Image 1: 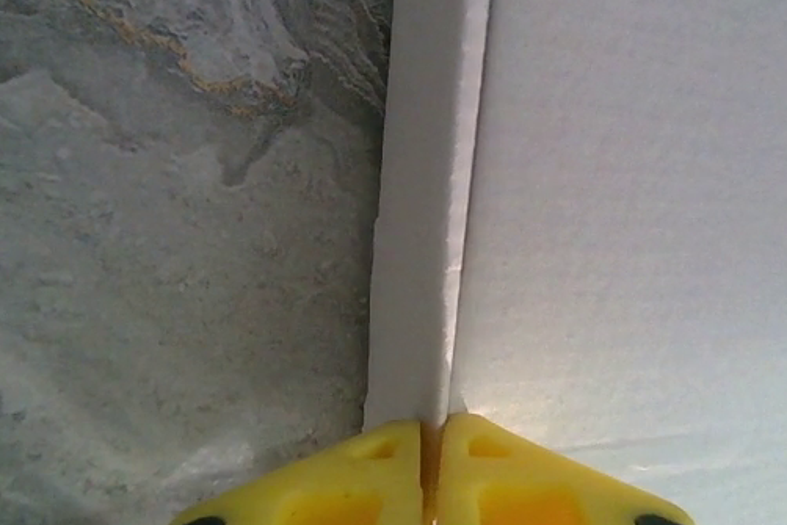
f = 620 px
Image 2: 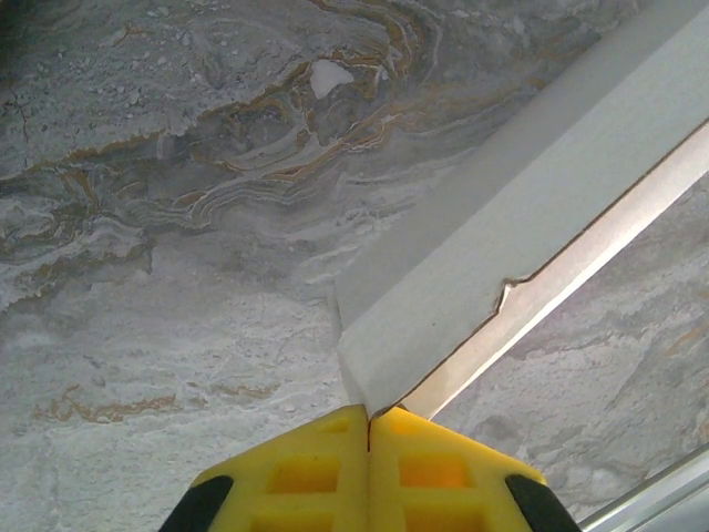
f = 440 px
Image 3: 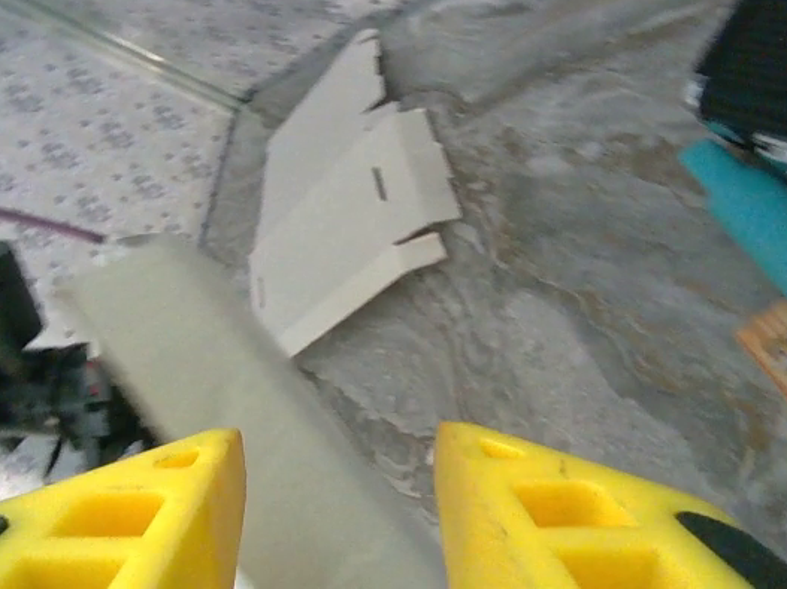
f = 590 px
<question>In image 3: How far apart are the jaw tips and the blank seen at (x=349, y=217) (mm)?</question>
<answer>roughly 441 mm</answer>
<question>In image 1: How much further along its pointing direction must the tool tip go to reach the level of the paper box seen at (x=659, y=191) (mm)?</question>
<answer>Estimated 31 mm.</answer>
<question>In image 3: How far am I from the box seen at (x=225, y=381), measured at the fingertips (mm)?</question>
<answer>The gap is 34 mm.</answer>
